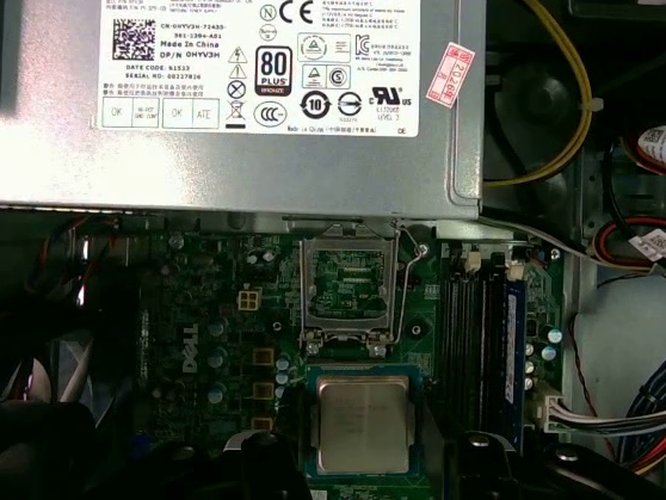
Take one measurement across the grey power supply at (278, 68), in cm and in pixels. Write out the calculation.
Actual size ≈ 11.6 cm
Endpoints: (2, 62), (483, 73)
Size in the image = √((483 − 2)² + (73 − 62)²) = 481 px
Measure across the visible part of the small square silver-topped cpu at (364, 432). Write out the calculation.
Actual size ≈ 3.2 cm
Endpoints: (364, 377), (364, 473)
Size in the image = 473 − 377 = 96 px
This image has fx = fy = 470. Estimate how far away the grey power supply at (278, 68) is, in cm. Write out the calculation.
Depth = focal length × actual size ÷ size in the image = 470 × 11.6 ÷ 481 = 11.3 cm
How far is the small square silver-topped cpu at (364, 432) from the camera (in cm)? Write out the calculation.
Depth = focal length × actual size ÷ size in the image = 470 × 3.2 ÷ 96 = 15.7 cm
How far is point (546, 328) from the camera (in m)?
0.252
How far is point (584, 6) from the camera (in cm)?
11.8
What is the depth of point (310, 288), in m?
0.244
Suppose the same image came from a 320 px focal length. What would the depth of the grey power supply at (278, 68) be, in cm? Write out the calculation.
Depth = focal length × actual size ÷ size in the image = 320 × 11.6 ÷ 481 = 7.7 cm
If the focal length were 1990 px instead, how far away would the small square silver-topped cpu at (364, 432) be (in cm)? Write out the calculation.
Depth = focal length × actual size ÷ size in the image = 1990 × 3.2 ÷ 96 = 66.3 cm
